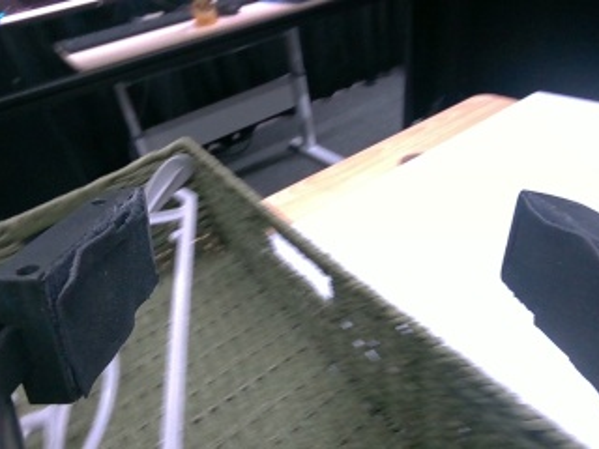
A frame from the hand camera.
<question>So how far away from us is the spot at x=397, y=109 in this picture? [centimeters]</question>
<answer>around 226.5 centimeters</answer>
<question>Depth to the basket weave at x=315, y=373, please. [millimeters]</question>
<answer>around 292 millimeters</answer>
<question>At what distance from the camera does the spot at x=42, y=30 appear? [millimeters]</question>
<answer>around 1319 millimeters</answer>
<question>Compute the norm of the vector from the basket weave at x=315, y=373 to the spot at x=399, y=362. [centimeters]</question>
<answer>around 10.2 centimeters</answer>
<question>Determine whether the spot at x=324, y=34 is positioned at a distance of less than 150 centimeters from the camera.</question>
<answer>no</answer>
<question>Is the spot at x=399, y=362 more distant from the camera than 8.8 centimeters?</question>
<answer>yes</answer>
